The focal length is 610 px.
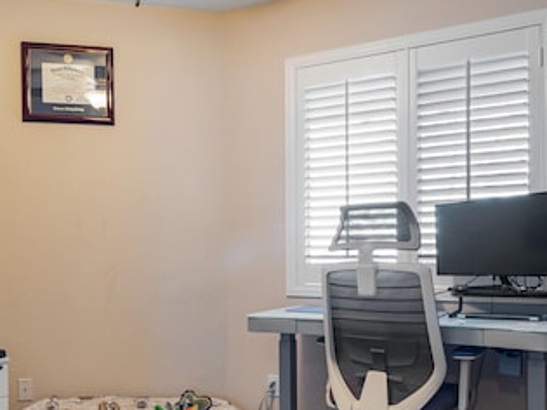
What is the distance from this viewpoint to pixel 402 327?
231 cm

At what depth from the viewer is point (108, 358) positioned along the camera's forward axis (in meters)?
3.40

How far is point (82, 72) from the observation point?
351 cm

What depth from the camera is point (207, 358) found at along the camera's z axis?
11.6 feet

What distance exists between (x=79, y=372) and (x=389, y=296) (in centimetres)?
196

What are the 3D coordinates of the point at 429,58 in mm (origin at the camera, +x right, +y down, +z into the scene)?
(758, -710, 3167)

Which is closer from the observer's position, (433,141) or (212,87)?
(433,141)

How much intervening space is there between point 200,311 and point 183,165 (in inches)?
34.6

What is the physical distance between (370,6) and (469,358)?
195cm

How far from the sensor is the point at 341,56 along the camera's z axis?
3.40 m

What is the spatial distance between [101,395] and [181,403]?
1.58ft

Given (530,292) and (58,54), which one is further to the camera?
(58,54)

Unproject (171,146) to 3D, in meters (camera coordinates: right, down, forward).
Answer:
(-0.62, -0.34, 3.62)

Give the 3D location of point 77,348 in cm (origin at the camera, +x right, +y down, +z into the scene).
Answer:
(-114, 83, 335)

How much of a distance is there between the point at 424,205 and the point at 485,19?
2.98 feet

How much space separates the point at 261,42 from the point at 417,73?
0.97 metres

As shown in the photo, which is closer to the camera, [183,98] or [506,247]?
[506,247]

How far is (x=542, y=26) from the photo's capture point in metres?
2.95

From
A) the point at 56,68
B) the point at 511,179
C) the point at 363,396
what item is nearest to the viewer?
the point at 363,396

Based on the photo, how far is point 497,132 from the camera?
298 cm

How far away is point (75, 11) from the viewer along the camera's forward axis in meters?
3.54

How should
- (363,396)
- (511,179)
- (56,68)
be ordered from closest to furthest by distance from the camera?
(363,396) < (511,179) < (56,68)

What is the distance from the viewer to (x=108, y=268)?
11.3 ft
